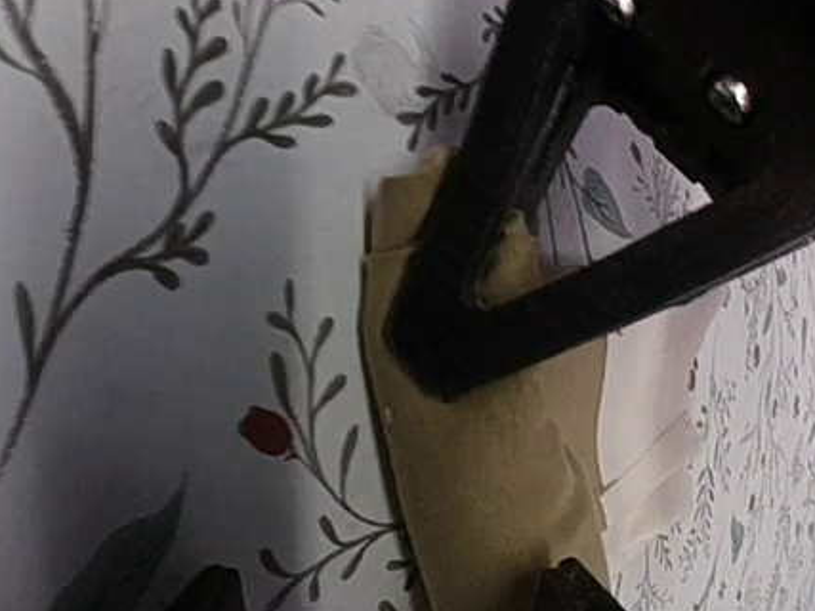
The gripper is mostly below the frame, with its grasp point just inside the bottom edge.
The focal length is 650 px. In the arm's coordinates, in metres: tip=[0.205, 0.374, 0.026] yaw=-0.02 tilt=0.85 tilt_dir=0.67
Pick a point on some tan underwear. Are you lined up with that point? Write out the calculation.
Tan underwear: pixel (493, 476)
Spot straight below the gripper: (319, 559)
Gap right in the picture ≈ 0.019 m
Gap up in the picture ≈ 0.017 m
Picture right, in the arm's axes = (cos(yaw), sin(yaw)) = (cos(-0.02), sin(-0.02)) = (1.000, -0.020)
Picture up, in the arm's axes = (-sin(yaw), cos(yaw)) = (0.020, 1.000)
Move = gap right × picture right + gap up × picture up = 0.019 × (1.000, -0.020) + 0.017 × (0.020, 1.000) = (0.019, 0.017) m
New position = tip + move = (0.205, 0.374) + (0.019, 0.017) = (0.224, 0.391) m
Length of the move = √(0.019² + 0.017²) = 0.025 m
Lined up (within 0.02 m)? 0.025 ≥ 0.02, so no
